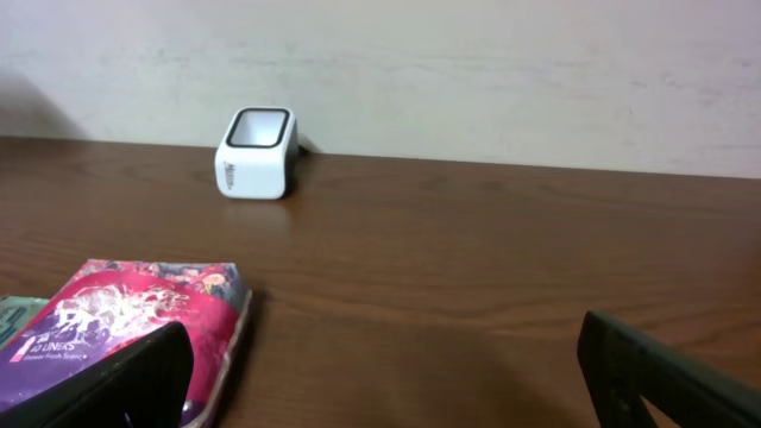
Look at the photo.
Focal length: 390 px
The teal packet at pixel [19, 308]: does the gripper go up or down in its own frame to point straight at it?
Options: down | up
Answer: down
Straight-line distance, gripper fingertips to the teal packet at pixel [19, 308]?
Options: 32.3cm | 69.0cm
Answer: 32.3cm
